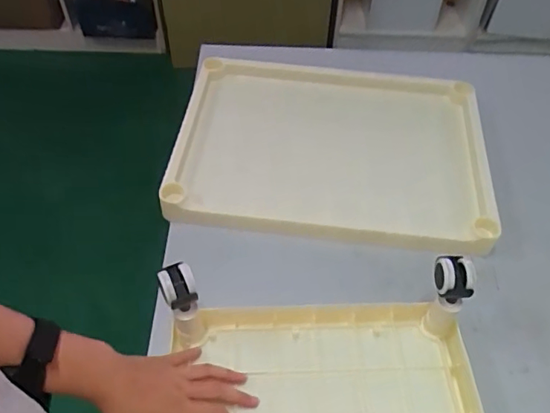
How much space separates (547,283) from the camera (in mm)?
698

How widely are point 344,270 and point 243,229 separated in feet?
0.507

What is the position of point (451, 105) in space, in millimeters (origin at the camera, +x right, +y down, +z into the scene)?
(300, -171, 861)

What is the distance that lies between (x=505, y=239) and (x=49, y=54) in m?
2.453

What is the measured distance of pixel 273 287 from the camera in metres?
0.701

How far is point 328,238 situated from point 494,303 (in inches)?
9.32

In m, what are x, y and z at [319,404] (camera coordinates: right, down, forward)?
(0.049, 0.219, 0.560)

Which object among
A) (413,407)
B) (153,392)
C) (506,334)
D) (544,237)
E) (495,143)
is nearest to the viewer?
(153,392)

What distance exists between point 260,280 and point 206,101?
1.110 ft

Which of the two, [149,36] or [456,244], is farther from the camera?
[149,36]

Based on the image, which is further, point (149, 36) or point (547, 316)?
point (149, 36)

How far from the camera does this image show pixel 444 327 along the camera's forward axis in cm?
60.8

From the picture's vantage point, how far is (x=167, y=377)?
0.521 metres

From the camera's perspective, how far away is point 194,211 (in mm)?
733

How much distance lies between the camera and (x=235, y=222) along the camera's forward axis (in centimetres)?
72.8

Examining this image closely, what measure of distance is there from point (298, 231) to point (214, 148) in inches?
7.78

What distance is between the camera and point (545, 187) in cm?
81.3

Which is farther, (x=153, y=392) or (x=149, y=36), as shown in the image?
(x=149, y=36)

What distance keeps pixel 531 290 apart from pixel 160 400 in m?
0.506

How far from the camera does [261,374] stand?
1.905ft

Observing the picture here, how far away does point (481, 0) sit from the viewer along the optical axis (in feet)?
6.803

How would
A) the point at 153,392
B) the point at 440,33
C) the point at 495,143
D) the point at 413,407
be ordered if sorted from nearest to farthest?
the point at 153,392 → the point at 413,407 → the point at 495,143 → the point at 440,33

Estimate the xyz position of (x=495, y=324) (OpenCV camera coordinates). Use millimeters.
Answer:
(286, 154, 658)
